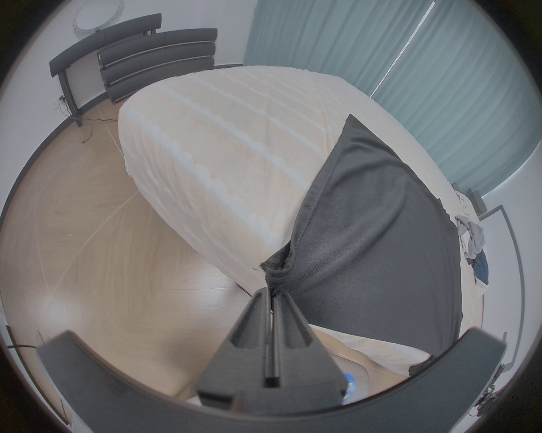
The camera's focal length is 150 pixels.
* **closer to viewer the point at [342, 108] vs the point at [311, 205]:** point at [311, 205]
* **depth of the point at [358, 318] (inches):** 4.8
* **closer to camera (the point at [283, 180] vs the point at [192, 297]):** point at [283, 180]
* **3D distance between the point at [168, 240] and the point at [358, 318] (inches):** 23.3
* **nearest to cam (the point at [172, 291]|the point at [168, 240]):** point at [172, 291]
